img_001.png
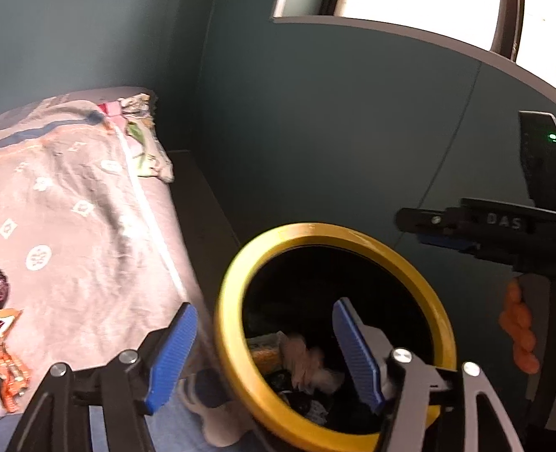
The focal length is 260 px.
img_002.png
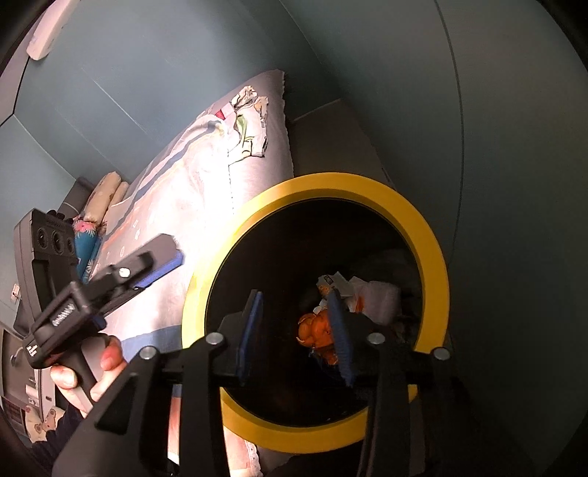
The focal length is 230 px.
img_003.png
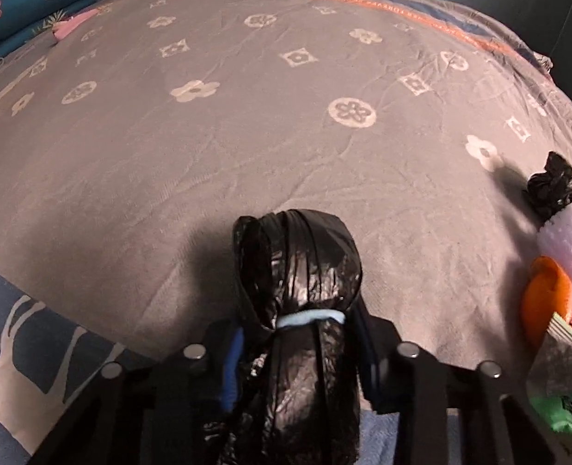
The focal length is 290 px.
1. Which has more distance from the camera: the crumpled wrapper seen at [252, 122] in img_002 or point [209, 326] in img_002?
The crumpled wrapper seen at [252, 122] in img_002
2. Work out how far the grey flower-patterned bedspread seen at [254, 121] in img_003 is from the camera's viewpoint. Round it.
21 centimetres
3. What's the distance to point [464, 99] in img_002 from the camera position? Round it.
13 centimetres
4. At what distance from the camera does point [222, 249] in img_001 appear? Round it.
101 centimetres
